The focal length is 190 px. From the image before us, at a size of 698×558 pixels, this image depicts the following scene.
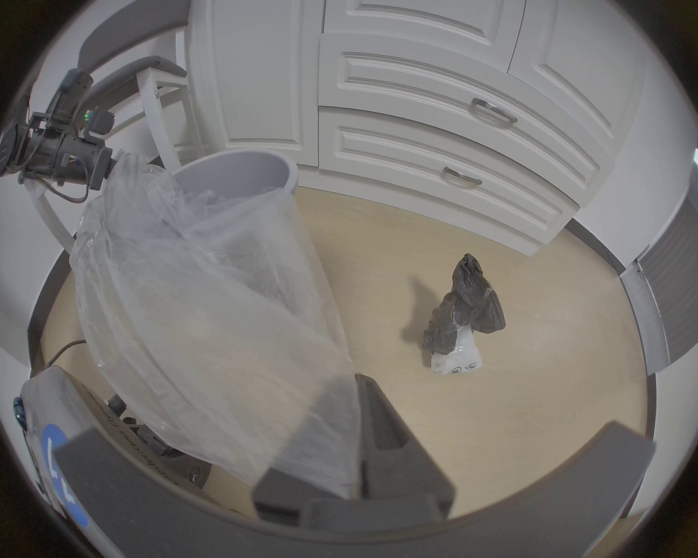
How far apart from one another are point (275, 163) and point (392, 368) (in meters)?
0.373

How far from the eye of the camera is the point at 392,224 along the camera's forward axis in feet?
1.709

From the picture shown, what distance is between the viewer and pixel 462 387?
0.960 feet

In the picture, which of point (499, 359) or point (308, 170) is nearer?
point (499, 359)

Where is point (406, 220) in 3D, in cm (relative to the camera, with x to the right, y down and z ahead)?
(17.2, -17.6, 53.7)

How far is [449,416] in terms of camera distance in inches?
10.36

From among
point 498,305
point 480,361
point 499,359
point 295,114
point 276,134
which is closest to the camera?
point 498,305

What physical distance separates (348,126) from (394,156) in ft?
0.469

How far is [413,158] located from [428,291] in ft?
1.106

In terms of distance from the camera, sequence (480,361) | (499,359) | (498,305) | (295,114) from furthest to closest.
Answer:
(295,114)
(499,359)
(480,361)
(498,305)

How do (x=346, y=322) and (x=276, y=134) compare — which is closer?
(x=346, y=322)

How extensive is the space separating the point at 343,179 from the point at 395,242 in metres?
0.256

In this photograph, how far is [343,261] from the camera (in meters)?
0.431

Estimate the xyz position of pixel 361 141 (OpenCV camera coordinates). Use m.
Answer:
(0.034, -0.357, 0.421)

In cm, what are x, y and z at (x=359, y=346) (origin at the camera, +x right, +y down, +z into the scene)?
(2.0, 11.9, 32.6)

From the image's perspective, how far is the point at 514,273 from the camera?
0.473 m

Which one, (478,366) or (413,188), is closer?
(478,366)

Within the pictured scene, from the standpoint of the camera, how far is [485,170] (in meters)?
0.375

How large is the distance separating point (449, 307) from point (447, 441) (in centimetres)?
23.7

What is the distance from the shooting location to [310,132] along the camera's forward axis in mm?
427

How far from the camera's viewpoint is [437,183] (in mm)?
453

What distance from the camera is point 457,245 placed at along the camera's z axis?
503mm

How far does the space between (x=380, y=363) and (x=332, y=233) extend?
1.076ft
